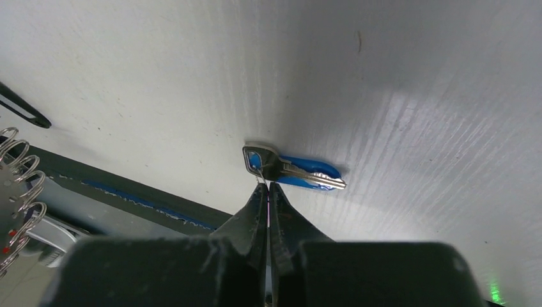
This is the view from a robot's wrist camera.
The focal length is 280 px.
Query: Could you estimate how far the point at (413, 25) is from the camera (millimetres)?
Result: That's 71 millimetres.
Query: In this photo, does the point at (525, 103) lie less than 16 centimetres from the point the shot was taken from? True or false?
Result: true
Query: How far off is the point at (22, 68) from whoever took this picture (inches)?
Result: Somewhere near 6.4 inches.
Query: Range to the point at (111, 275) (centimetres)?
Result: Close to 3.0 centimetres.
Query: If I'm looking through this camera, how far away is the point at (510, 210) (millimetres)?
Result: That's 110 millimetres.
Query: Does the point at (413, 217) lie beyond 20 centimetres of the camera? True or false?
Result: false
